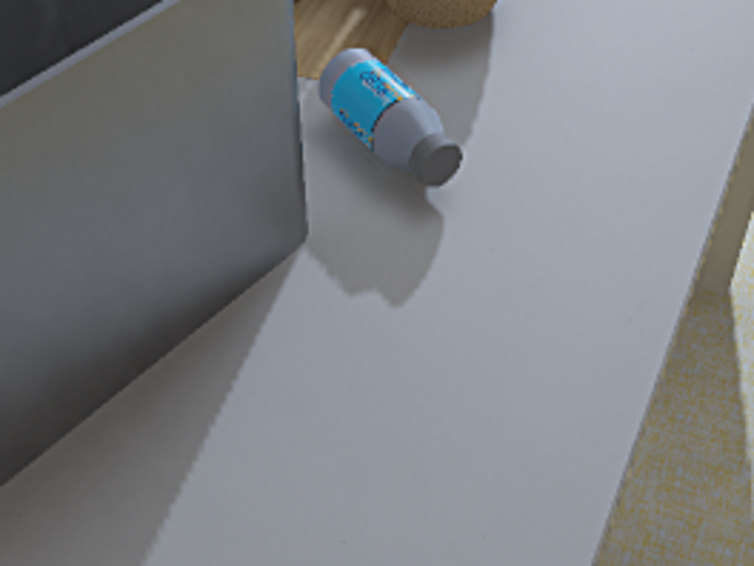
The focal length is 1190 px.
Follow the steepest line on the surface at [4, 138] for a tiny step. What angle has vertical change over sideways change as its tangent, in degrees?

90 degrees

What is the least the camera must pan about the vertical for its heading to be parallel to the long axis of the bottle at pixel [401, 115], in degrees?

33 degrees

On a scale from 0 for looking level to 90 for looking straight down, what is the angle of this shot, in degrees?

44 degrees

